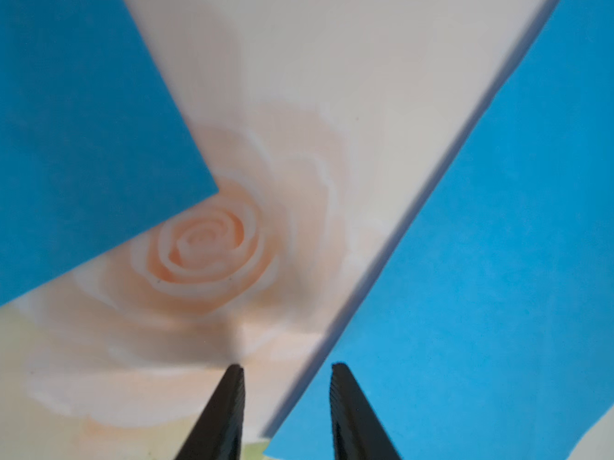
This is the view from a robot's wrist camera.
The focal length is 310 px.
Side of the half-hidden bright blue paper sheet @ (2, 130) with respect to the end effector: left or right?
From the hand's current position, the half-hidden bright blue paper sheet @ (2, 130) is to the left.
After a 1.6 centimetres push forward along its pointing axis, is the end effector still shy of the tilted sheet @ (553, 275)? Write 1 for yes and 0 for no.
1
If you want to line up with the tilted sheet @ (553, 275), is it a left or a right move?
Measured against the claw, the tilted sheet @ (553, 275) lies right.
